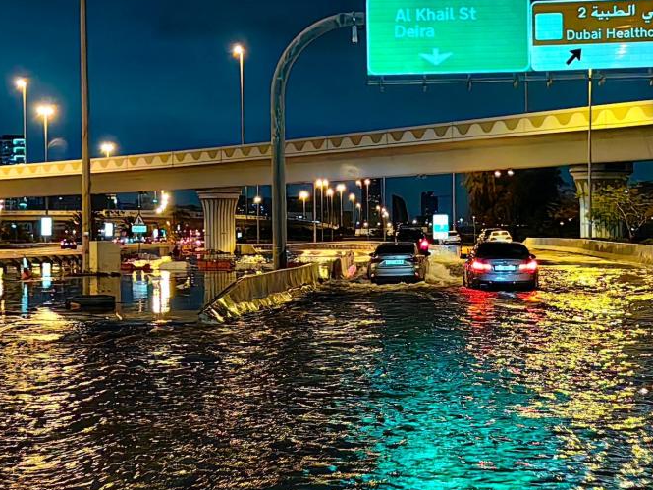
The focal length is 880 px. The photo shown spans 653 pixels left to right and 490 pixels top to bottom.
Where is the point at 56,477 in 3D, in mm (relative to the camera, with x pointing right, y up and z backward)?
(-2223, -1916, -7224)

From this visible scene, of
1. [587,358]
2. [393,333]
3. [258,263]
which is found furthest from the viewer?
[258,263]

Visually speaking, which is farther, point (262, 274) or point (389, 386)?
point (262, 274)

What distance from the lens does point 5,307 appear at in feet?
77.4

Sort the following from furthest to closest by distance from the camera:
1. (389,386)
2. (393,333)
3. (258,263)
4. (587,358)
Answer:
1. (258,263)
2. (393,333)
3. (587,358)
4. (389,386)

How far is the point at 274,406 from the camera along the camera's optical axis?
1016 cm

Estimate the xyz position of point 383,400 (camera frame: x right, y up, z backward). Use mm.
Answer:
(667, -1825, -10462)

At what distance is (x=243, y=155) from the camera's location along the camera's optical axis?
223 ft

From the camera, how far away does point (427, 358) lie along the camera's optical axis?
13.7 meters

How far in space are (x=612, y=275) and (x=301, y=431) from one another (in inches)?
1122

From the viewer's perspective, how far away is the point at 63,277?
38.5 metres

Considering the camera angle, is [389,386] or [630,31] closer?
[389,386]

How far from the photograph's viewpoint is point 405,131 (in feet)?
199

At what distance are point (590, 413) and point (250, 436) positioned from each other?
3.70 m

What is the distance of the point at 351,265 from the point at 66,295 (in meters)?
19.1

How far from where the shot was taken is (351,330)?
1771cm

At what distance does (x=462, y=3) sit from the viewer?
82.0 ft

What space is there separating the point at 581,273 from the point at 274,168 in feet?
50.5

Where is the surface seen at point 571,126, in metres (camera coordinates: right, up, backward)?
(15.11, 7.33, -54.90)

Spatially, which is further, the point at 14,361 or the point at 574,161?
the point at 574,161

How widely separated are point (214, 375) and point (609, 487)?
6.56 m

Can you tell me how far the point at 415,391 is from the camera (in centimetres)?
1099

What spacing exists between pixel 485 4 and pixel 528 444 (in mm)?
19093
